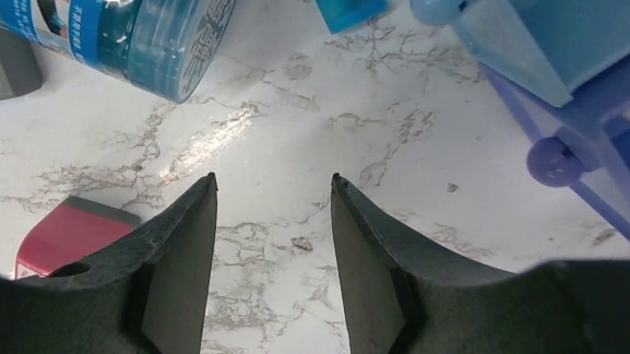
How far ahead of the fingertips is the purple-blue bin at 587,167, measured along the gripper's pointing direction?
0.6 centimetres

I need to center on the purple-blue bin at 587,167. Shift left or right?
right

